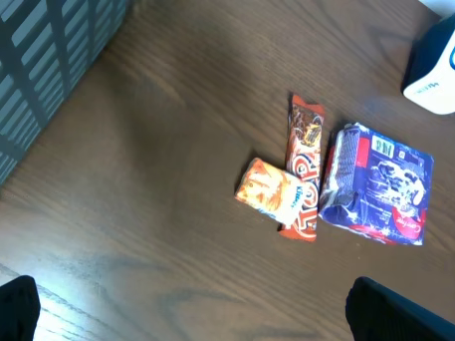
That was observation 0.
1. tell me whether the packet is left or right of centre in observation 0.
right
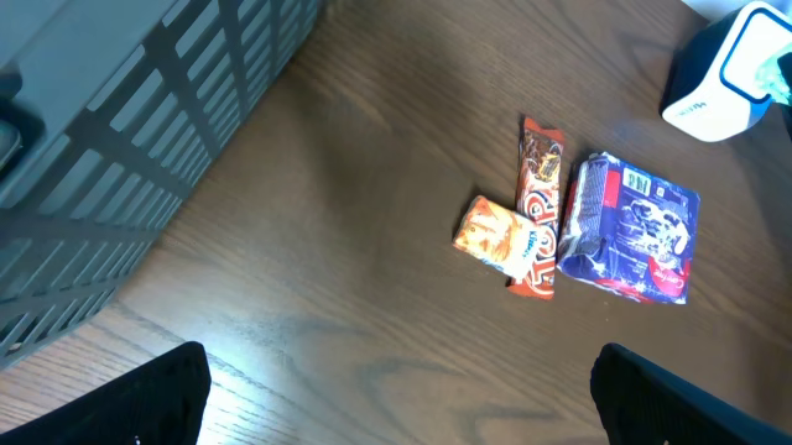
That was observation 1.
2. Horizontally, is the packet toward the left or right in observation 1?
right
